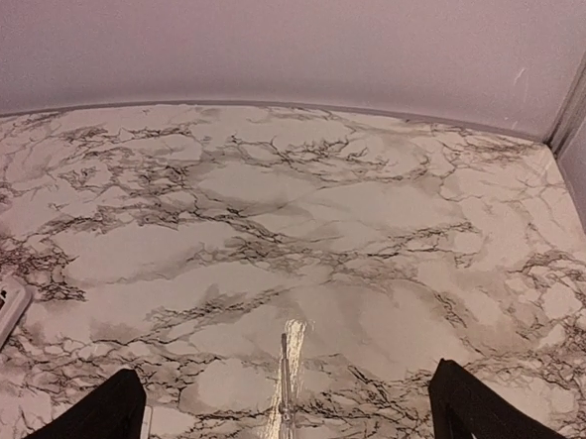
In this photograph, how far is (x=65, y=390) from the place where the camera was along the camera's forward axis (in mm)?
231

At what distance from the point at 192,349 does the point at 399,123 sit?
37.3cm

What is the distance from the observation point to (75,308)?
281 millimetres

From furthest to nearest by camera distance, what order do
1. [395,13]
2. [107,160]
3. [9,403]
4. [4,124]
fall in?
[4,124]
[107,160]
[395,13]
[9,403]

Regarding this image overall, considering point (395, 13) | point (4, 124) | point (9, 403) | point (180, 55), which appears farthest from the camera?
point (4, 124)

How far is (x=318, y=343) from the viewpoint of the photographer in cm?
26.6

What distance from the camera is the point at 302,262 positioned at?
313mm

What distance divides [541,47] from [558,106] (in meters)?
0.11

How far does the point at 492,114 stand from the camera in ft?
1.46

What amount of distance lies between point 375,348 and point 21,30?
71.5cm

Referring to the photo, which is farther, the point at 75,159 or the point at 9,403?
the point at 75,159

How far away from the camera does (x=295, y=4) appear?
37.3cm

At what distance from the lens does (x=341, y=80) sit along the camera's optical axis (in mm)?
455

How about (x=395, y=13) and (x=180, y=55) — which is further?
(x=180, y=55)

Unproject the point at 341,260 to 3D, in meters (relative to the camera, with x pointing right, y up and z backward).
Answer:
(0.045, -0.038, -0.313)

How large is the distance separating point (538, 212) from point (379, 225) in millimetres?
212

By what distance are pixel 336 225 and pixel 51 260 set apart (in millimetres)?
317

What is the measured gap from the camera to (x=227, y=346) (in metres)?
0.27

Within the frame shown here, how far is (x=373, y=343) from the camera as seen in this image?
26.4cm

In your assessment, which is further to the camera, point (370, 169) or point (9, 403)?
point (370, 169)

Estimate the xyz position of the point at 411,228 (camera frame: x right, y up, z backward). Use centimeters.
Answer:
(12.1, -0.9, -33.3)

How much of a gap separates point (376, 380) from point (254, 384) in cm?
9.6

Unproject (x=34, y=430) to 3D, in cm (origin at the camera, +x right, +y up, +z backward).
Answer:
(-23.2, -19.3, -20.5)
